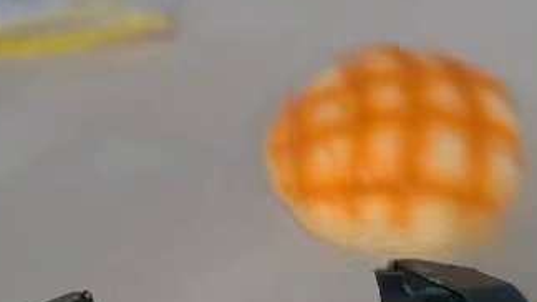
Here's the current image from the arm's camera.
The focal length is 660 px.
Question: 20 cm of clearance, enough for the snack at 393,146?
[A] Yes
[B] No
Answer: [A] Yes

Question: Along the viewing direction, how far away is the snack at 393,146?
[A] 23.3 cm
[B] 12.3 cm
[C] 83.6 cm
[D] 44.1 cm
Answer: [A] 23.3 cm

